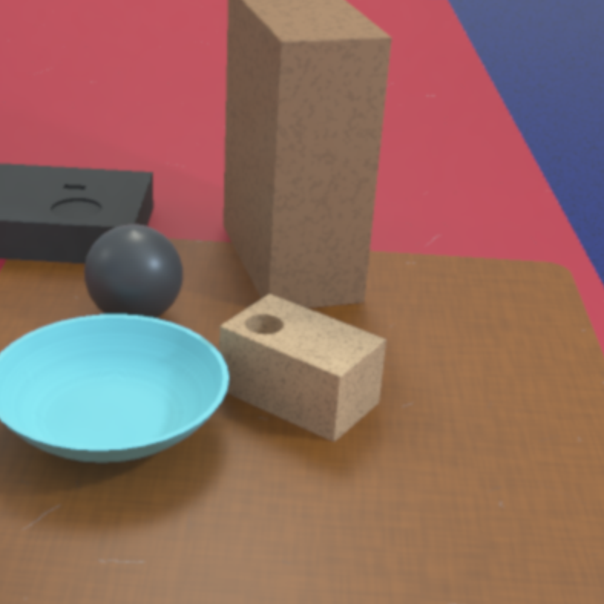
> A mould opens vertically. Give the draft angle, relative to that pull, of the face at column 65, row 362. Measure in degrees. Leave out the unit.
48
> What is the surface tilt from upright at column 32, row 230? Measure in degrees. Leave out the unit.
1
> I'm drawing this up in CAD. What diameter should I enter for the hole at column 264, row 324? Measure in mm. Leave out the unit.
24
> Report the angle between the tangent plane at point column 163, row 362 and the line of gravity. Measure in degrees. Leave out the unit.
48
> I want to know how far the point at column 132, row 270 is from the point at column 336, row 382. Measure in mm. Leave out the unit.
166
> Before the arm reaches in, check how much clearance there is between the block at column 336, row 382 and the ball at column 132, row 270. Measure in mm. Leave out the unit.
66
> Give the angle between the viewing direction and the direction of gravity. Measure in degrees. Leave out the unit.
60
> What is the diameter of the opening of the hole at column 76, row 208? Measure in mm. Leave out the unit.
39
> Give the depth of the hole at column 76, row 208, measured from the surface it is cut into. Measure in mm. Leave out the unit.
3
